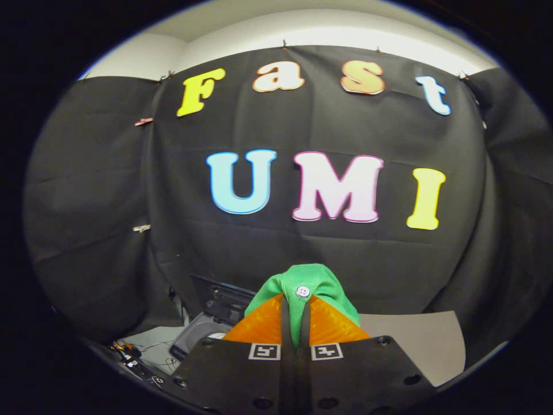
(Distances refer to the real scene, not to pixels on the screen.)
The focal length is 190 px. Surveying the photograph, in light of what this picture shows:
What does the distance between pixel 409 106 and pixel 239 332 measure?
3.137 feet

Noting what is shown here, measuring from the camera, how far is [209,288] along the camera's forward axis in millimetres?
511

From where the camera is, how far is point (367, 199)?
27.29 inches

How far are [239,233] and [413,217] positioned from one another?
2.589 feet

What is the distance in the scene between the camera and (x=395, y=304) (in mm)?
707

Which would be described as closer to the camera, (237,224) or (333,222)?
(333,222)

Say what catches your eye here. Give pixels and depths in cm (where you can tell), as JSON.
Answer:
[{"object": "green garment", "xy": [324, 283]}, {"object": "dark raised lid", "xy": [222, 299], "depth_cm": 49.3}, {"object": "pale grey tabletop", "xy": [420, 340]}, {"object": "washing machine", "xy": [202, 335]}]

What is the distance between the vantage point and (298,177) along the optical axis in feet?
2.455

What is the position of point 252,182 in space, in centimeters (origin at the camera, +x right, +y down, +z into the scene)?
(-10.4, -12.3, 80.3)

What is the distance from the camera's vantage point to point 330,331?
78 mm

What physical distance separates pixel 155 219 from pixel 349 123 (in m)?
1.143

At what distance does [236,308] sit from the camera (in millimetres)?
477

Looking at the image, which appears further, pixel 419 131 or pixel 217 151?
pixel 217 151

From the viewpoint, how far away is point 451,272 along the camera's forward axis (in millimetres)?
567

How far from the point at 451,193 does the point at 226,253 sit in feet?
3.694

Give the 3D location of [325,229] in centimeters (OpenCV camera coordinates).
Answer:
(20.4, 10.6, 76.2)

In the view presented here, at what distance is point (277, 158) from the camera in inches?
29.78

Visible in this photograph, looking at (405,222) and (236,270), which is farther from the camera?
(236,270)
